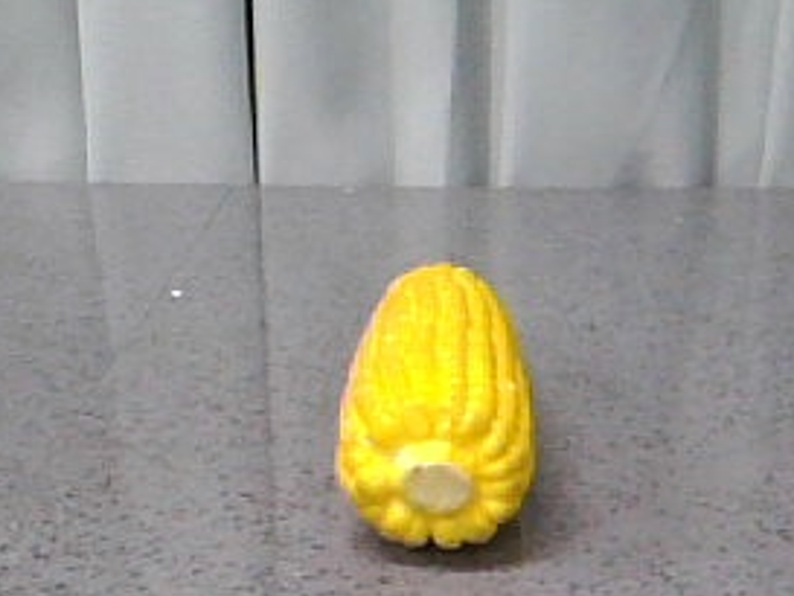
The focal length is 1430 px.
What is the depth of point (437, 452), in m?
0.348
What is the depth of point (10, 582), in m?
0.356
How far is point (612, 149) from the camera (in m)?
0.757
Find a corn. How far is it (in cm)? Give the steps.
Location: (440, 391)
Endpoints: (341, 407), (530, 407)
Apparent span = 530 - 341 = 189 px
Actual span ≈ 4.9 cm
Distance from the camera = focal length · actual span / apparent span = 1430 · 4.9 / 189 = 37.1 cm
